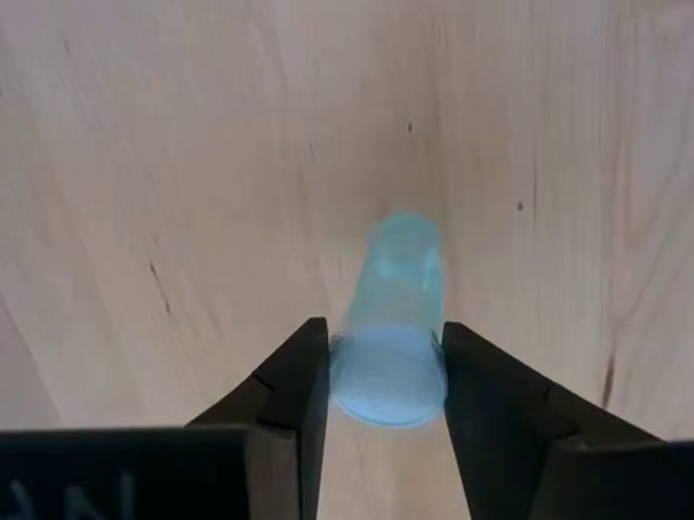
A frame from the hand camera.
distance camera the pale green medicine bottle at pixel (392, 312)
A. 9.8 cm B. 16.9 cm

A

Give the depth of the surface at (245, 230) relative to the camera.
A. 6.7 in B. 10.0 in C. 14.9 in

A

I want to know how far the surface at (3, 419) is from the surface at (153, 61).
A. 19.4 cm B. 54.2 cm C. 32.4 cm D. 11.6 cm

A

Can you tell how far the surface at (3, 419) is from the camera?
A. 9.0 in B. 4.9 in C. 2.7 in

A

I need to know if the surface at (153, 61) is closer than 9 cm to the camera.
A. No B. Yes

A

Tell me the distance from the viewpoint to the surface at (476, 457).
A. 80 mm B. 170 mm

A

